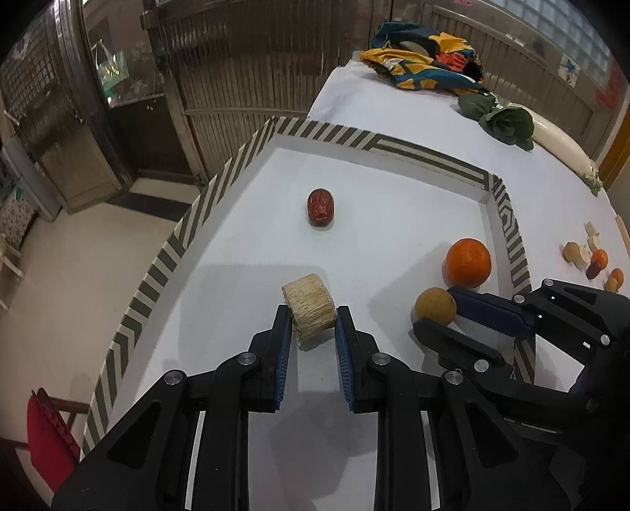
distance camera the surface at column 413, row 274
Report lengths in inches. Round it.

~6 in

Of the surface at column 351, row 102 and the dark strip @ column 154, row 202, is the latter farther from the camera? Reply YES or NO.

YES

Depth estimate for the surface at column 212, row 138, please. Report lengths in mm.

~883 mm

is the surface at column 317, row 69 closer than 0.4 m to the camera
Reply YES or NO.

NO

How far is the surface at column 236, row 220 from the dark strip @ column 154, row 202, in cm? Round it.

~149 cm

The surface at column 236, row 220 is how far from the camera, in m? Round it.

~0.18 m

